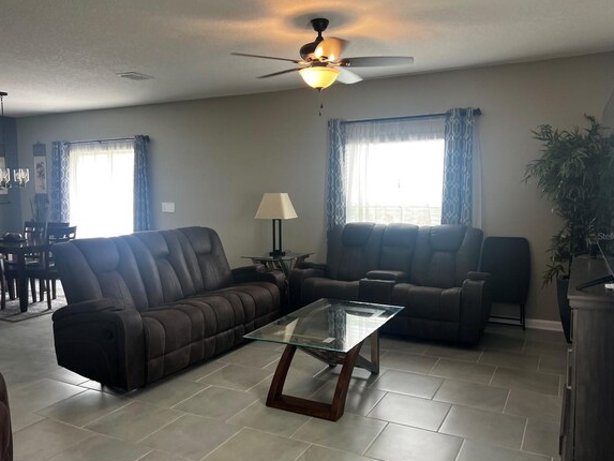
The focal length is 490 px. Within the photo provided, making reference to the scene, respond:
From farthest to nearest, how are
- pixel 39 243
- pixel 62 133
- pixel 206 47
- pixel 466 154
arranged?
pixel 62 133 > pixel 39 243 > pixel 466 154 > pixel 206 47

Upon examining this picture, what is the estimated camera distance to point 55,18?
3.45 meters

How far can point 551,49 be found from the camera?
175 inches

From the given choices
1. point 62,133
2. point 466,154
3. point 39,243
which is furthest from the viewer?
point 62,133

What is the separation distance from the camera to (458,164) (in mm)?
5041

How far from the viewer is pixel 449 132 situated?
5.07 metres

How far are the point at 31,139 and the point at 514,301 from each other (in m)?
7.58

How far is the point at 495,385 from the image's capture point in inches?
136

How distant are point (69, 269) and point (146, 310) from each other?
0.66 metres

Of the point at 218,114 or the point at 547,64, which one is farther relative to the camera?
the point at 218,114

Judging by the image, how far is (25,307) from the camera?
5454 mm

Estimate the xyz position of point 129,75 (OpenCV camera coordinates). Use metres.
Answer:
(-1.87, -1.63, 5.15)

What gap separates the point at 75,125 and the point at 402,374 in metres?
6.38

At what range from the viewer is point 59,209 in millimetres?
7654

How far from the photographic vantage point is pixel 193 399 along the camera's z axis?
3.21 metres

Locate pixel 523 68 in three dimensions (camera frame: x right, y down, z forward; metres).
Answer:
(2.10, -1.58, 4.84)

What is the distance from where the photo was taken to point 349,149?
562 centimetres

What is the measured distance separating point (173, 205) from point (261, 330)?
160 inches

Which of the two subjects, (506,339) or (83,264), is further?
(506,339)

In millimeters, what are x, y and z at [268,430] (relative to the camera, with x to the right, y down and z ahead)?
(-221, 1141, 2790)

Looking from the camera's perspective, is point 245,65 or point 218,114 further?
point 218,114

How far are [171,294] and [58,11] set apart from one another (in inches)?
90.2

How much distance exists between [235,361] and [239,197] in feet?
9.44
